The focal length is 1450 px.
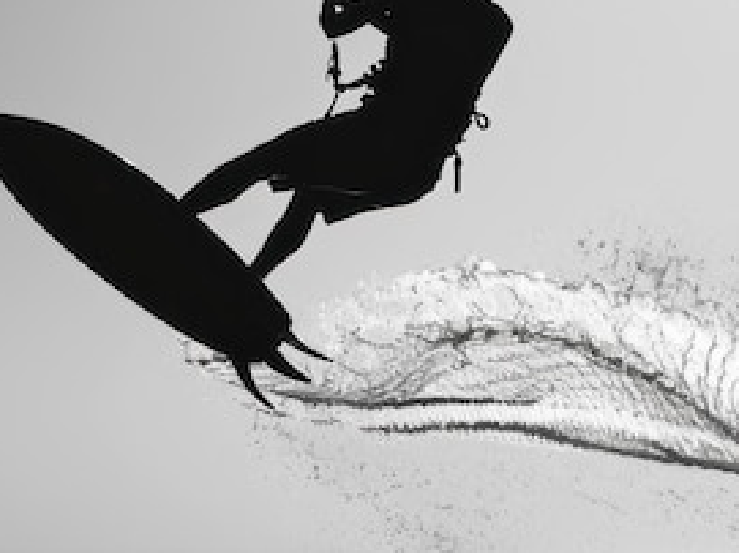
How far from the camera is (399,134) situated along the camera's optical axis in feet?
31.9

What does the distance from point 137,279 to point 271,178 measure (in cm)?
119

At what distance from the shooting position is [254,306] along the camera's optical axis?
10317 millimetres

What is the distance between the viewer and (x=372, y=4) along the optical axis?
9.55 m

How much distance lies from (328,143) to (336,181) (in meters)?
0.27

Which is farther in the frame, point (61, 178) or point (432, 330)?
point (432, 330)

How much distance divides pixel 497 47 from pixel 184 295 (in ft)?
9.19

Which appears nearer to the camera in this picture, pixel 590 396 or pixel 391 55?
pixel 391 55

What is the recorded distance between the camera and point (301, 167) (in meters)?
10.0

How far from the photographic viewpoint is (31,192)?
10.4m

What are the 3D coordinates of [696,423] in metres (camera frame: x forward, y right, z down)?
(14.94, 3.39, 1.52)

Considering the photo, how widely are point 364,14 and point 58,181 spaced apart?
2540 millimetres

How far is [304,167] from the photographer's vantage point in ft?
32.8

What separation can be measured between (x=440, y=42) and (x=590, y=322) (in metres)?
6.04

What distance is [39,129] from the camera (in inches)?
409

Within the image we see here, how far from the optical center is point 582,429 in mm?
15152

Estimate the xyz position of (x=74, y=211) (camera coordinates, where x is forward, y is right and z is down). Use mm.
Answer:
(10334, -2082, -465)

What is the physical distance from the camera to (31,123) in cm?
1040

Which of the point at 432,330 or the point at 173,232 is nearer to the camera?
the point at 173,232

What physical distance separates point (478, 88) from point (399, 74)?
60cm

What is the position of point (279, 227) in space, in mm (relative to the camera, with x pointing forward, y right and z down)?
(10589, -654, -360)
